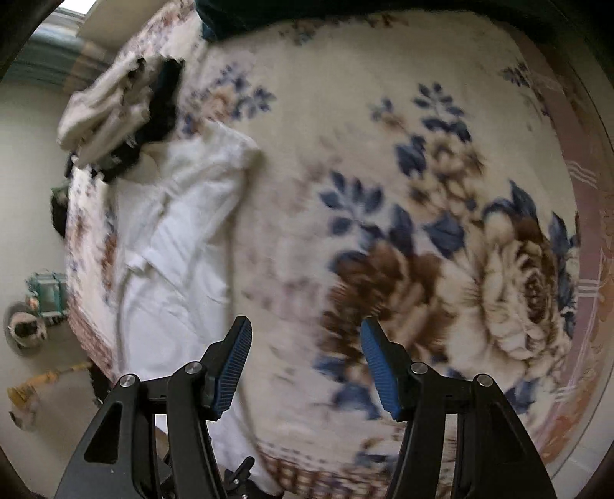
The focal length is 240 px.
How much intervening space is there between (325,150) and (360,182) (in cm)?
5.9

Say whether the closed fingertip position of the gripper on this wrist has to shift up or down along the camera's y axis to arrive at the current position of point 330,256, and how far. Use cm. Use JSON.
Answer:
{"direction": "up", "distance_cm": 3.7}

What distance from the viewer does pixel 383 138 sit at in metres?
0.227

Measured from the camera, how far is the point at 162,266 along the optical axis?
0.324m

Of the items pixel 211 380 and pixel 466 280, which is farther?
pixel 466 280

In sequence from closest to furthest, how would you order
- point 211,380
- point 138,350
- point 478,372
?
point 211,380
point 478,372
point 138,350

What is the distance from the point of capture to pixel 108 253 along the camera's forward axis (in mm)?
407

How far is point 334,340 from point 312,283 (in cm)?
6.8

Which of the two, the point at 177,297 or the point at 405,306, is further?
the point at 177,297

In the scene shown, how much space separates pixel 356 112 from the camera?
238 mm

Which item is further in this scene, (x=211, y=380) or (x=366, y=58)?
(x=366, y=58)

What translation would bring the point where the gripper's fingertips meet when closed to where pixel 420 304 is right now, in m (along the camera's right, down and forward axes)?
(0.107, 0.011, 0.086)

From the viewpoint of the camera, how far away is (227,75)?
1.032ft

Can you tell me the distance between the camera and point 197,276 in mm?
290

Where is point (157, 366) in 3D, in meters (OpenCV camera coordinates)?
(-0.278, 0.199, 0.328)

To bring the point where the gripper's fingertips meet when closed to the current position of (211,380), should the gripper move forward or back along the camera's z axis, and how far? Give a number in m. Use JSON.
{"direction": "back", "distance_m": 0.061}

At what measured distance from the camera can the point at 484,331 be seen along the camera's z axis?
18.7 cm

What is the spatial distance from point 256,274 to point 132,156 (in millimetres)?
380

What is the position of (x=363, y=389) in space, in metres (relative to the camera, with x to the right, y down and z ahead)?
(0.062, 0.155, 0.239)

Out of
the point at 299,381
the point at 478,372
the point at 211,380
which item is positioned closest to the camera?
the point at 211,380

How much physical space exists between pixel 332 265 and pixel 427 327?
4.76 inches

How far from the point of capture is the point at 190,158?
1.032ft

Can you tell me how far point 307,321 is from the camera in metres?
0.261

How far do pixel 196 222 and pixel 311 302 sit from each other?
0.187 m

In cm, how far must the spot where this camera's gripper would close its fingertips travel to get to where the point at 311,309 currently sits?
13.1

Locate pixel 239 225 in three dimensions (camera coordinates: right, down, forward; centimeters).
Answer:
(-9.2, -3.9, 29.2)
